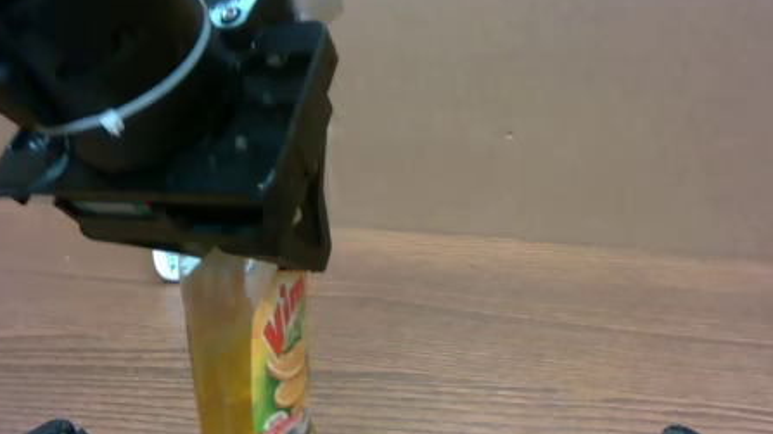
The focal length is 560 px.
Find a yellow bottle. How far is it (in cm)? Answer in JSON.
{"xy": [242, 298], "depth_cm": 21.4}
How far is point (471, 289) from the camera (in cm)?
52.3
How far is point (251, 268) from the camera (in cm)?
21.2
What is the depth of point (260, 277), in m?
0.214
